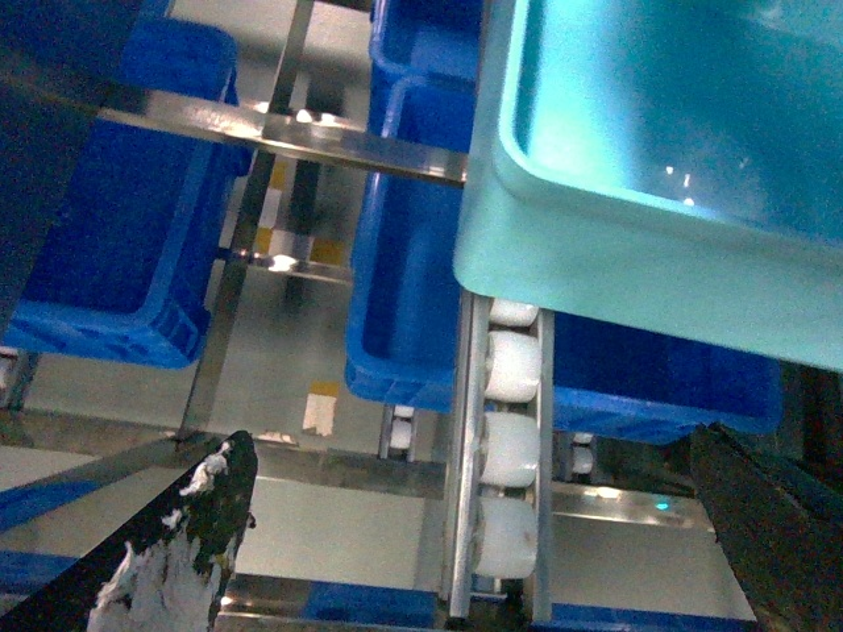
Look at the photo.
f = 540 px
In the image from the wrist camera, what shift lines the gripper up on the white rollers?
right: 2 cm and down: 9 cm
What is the remaining forward travel for the fingers to reach the white rollers?
9 cm
